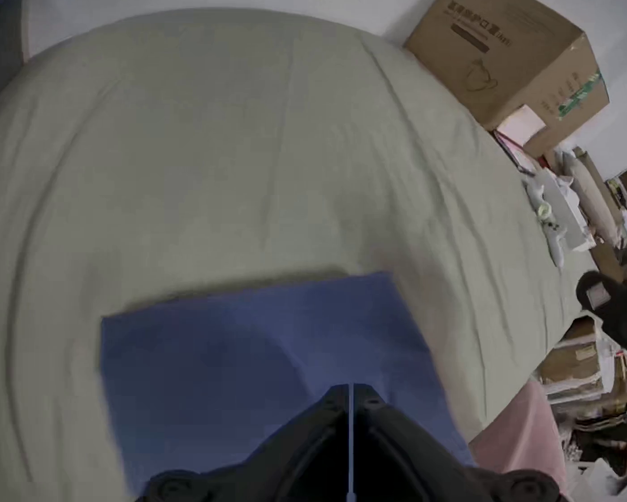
**Depth to the spot at <278, 377>, please. Give it in mm. A rough figure will do.**
It's roughly 152 mm from the lens.

**Could you work out the distance between the spot at <334, 287> and the spot at <309, 169> in mm? A rough figure will do.**
Somewhere around 138 mm.

**Going by depth from the camera, is the spot at <309, 169> the nearer one relative to the spot at <178, 294>?**
nope

**How far does the spot at <401, 199> lie from the point of view of this shot in mm? A rough figure will do.**
It's roughly 284 mm from the lens.

